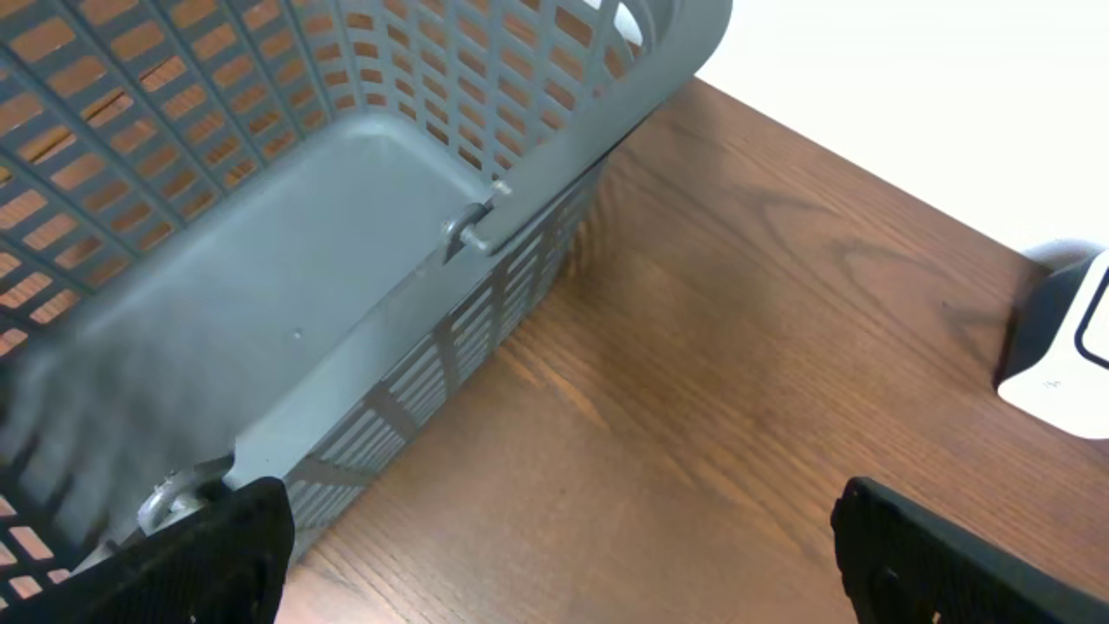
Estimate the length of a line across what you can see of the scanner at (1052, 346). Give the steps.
Actual size ≈ 12.5 cm
Opposite edges: (1052, 272), (1052, 425)
Size in the image = 425 − 272 = 153 px
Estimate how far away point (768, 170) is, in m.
0.527
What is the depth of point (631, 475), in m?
0.412
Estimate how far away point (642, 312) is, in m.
0.462
